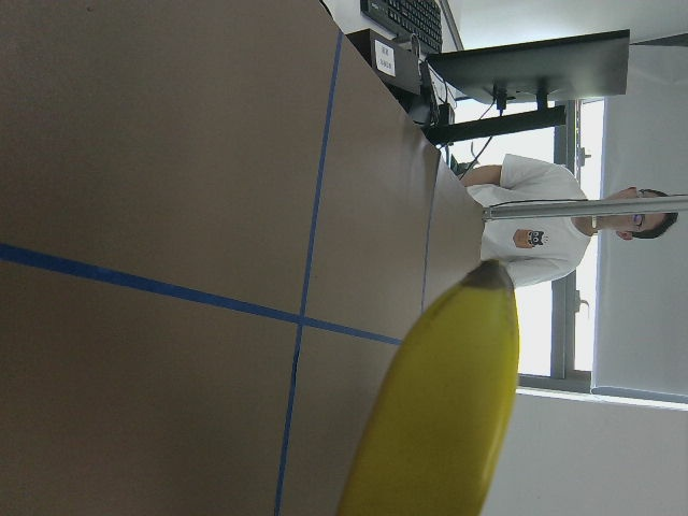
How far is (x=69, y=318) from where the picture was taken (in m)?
0.350

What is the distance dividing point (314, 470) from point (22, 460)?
14.68 inches

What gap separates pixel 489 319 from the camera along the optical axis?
0.128 m

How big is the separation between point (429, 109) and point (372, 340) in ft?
2.098

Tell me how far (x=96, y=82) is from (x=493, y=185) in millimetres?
1978

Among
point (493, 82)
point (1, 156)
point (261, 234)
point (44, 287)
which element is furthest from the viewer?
point (493, 82)

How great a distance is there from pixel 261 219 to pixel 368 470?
1.422 ft

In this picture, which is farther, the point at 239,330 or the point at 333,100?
the point at 333,100

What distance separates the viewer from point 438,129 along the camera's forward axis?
3.795ft

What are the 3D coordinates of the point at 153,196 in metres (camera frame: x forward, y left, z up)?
(0.413, 0.158, 0.053)

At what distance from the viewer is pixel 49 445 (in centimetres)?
33.8

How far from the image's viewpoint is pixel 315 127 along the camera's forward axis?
628 millimetres

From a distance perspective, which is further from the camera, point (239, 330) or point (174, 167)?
point (239, 330)

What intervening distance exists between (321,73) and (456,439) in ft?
1.954

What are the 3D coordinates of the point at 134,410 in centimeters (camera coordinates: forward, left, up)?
(39.7, 16.7, -12.0)

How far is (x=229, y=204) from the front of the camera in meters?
0.491

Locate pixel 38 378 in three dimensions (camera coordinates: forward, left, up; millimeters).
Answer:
(331, 204, -79)

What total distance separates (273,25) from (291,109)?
0.298ft

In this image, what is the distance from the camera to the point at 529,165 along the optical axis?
211.1cm

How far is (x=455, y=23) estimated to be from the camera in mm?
1490

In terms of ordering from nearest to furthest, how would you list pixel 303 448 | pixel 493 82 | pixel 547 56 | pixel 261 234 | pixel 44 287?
1. pixel 44 287
2. pixel 261 234
3. pixel 303 448
4. pixel 547 56
5. pixel 493 82

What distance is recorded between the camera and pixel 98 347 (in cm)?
37.0

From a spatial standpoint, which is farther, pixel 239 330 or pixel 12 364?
pixel 239 330
